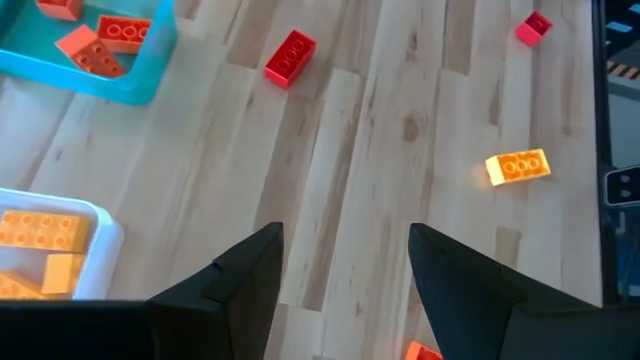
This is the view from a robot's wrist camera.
[request] Quick one: depth of point (34, 262)?
[reply] 301 millimeters
[request] Distance from point (191, 185) to point (59, 240)?
[reply] 123 millimeters
[request] Relative to the camera, is point (191, 185) nearer than point (579, 192)? True or false?
[reply] True
[request] What's the front-to-back distance from point (19, 163) to point (415, 71), relative to the camera?
[reply] 92 millimeters
[request] Straight-line distance, point (34, 262) to point (337, 178)?
[reply] 304 millimeters
[request] Straight-line distance, point (579, 192) to point (415, 71)?
[reply] 254 millimeters
[request] please estimate depth for point (59, 240)
[reply] 290 millimeters
[request] Where along the depth axis is point (337, 178), counting from the camera?
[reply] 364 millimeters
